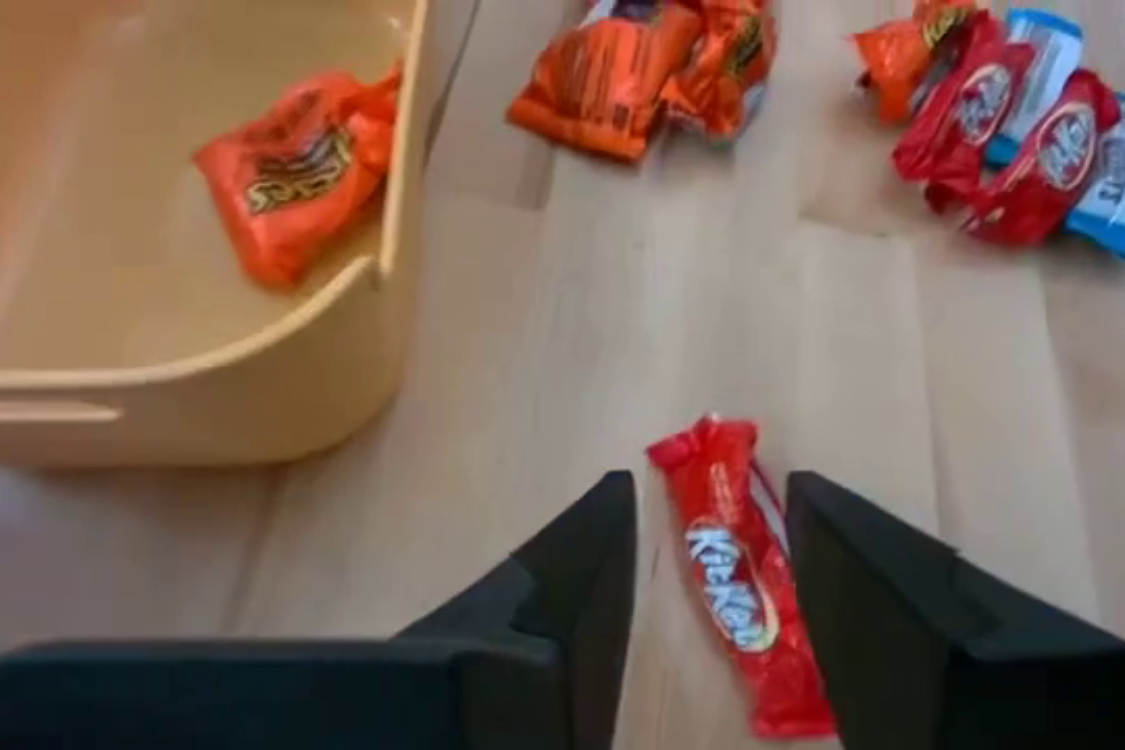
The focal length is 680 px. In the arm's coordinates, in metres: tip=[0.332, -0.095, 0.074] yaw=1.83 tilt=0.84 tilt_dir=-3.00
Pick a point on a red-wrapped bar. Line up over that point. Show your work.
Red-wrapped bar: pixel (738, 601)
Going straight down, the gripper lands at: (650, 593)
Offset right in the picture ≈ 0.018 m
Offset up in the picture ≈ -0.005 m
Picture right, in the arm's axes = (cos(yaw), sin(yaw)) = (cos(1.83), sin(1.83)) = (-0.256, 0.967)
Picture up, in the arm's axes = (-sin(yaw), cos(yaw)) = (-0.967, -0.256)
Move = offset right · picture right + offset up · picture up = 0.018 · (-0.256, 0.967) + (-0.005) · (-0.967, -0.256) = (0.000, 0.019) m
New position = tip + move = (0.332, -0.095) + (0.000, 0.019) = (0.332, -0.076) m
Length of the move = √(0.000² + 0.019²) = 0.019 m
Lined up before moving (within 0.02 m)? 0.019 < 0.02, so yes
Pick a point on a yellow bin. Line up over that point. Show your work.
Yellow bin: pixel (230, 396)
Going straight down, the gripper lands at: (650, 593)
Offset right in the picture ≈ -0.087 m
Offset up in the picture ≈ 0.021 m
Picture right, in the arm's axes = (cos(yaw), sin(yaw)) = (cos(1.83), sin(1.83)) = (-0.256, 0.967)
Picture up, in the arm's axes = (-sin(yaw), cos(yaw)) = (-0.967, -0.256)
Move = offset right · picture right + offset up · picture up = -0.087 · (-0.256, 0.967) + 0.021 · (-0.967, -0.256) = (0.002, -0.090) m
New position = tip + move = (0.332, -0.095) + (0.002, -0.090) = (0.334, -0.185) m
Length of the move = √(0.002² + (-0.090)²) = 0.090 m
Lined up before moving (within 0.02 m)? 0.090 ≥ 0.02, so no
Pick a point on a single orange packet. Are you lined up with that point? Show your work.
Single orange packet: pixel (292, 171)
Going straight down, the gripper lands at: (650, 593)
Offset right in the picture ≈ -0.111 m
Offset up in the picture ≈ 0.112 m
Picture right, in the arm's axes = (cos(yaw), sin(yaw)) = (cos(1.83), sin(1.83)) = (-0.256, 0.967)
Picture up, in the arm's axes = (-sin(yaw), cos(yaw)) = (-0.967, -0.256)
Move = offset right · picture right + offset up · picture up = -0.111 · (-0.256, 0.967) + 0.112 · (-0.967, -0.256) = (-0.080, -0.136) m
New position = tip + move = (0.332, -0.095) + (-0.080, -0.136) = (0.252, -0.231) m
Length of the move = √((-0.080)² + (-0.136)²) = 0.158 m
Lined up (within 0.02 m)? 0.158 ≥ 0.02, so no
